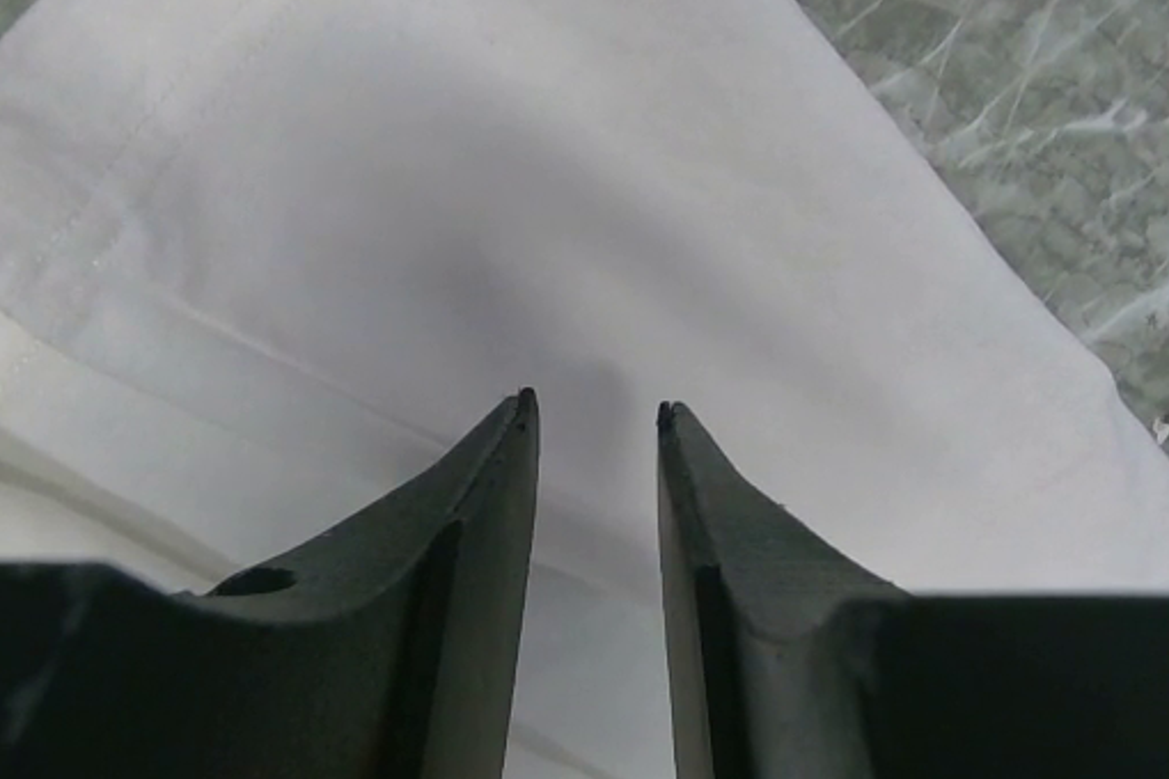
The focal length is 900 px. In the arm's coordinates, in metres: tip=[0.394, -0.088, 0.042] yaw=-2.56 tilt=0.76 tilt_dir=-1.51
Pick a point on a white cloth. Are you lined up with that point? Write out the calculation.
White cloth: pixel (422, 111)
Spot straight below the gripper: (539, 371)
Gap right in the picture ≈ -0.020 m
Gap up in the picture ≈ 0.049 m
Picture right, in the arm's axes = (cos(yaw), sin(yaw)) = (cos(-2.56), sin(-2.56)) = (-0.836, -0.549)
Picture up, in the arm's axes = (-sin(yaw), cos(yaw)) = (0.549, -0.836)
Move = gap right × picture right + gap up × picture up = -0.020 × (-0.836, -0.549) + 0.049 × (0.549, -0.836) = (0.044, -0.030) m
Target = tip + move = (0.394, -0.088) + (0.044, -0.030) = (0.438, -0.118) m
Distance to move = √(0.044² + (-0.030)²) = 0.053 m
Lined up (within 0.02 m)? 0.053 ≥ 0.02, so no
